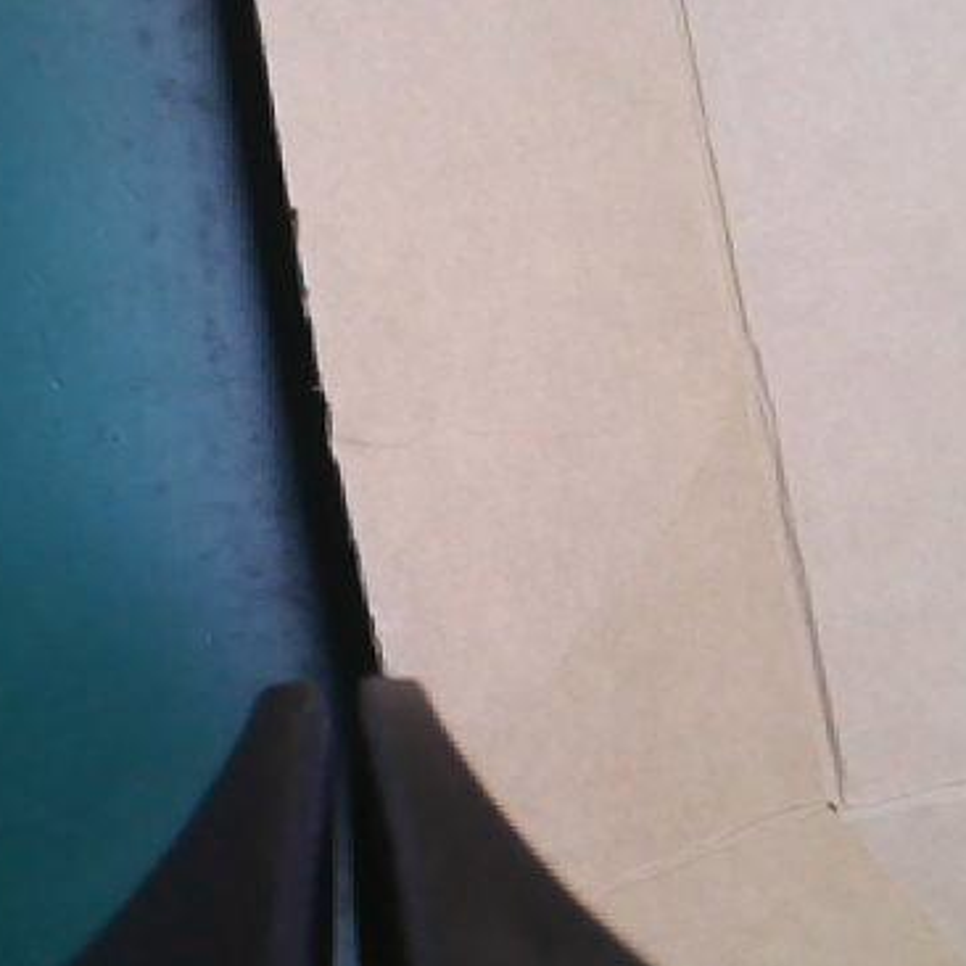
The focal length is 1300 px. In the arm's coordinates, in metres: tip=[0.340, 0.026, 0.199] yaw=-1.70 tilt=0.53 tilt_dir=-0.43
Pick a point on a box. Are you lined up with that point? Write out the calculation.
Box: at (605, 344)
Going straight down, the gripper lands at: (229, 701)
Error right in the image ≈ 0.076 m
Error up in the image ≈ 0.067 m
Image right, in the arm's axes = (cos(yaw), sin(yaw)) = (cos(-1.70), sin(-1.70)) = (-0.129, -0.992)
Image up, in the arm's axes = (-sin(yaw), cos(yaw)) = (0.992, -0.129)
Move = error right × image right + error up × image up = 0.076 × (-0.129, -0.992) + 0.067 × (0.992, -0.129) = (0.057, -0.084) m
Target = tip + move = (0.340, 0.026) + (0.057, -0.084) = (0.397, -0.058) m
Length of the move = √(0.057² + (-0.084)²) = 0.102 m
Lined up (within 0.02 m)? 0.102 ≥ 0.02, so no
